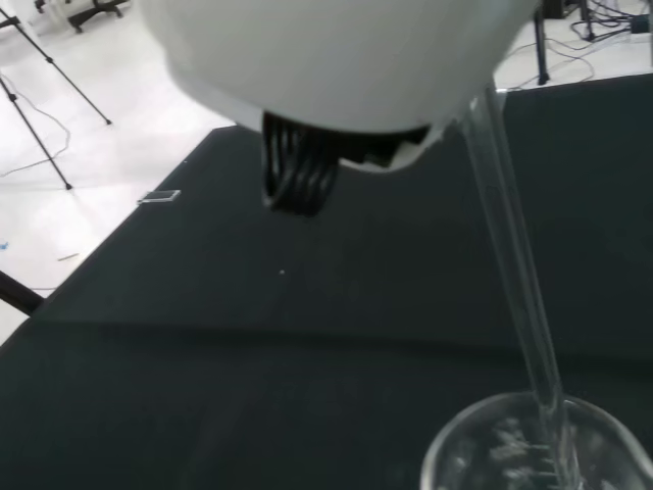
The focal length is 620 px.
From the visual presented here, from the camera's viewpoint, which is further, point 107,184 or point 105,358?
point 107,184

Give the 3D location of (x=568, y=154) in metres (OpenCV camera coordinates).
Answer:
(0.191, -0.073, 0.501)

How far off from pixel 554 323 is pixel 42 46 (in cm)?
598.8

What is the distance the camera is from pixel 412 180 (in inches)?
21.20

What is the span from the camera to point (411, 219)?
1.614ft

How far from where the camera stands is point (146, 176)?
2.632m

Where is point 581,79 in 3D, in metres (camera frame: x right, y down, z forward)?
(0.879, -0.585, 2.199)

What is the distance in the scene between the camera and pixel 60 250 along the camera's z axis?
2327 mm

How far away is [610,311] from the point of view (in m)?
0.362

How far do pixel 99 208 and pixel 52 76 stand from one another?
2.460 metres

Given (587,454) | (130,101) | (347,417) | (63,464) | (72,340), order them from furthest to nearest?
(130,101) → (72,340) → (63,464) → (347,417) → (587,454)

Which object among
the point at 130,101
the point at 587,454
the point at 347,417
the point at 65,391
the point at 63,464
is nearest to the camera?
the point at 587,454

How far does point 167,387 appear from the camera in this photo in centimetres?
41.9

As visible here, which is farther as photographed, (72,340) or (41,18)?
(41,18)

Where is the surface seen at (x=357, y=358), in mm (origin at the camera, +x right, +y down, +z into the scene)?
(18, 71, 389)

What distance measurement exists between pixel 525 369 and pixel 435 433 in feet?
0.209

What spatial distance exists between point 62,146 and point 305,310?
123.91 inches

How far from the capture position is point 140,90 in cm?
361.4

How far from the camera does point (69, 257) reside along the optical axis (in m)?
2.254

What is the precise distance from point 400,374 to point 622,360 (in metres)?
0.120

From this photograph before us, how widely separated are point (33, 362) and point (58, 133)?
3254 mm

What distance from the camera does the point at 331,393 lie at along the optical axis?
1.223ft

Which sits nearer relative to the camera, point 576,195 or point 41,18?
point 576,195
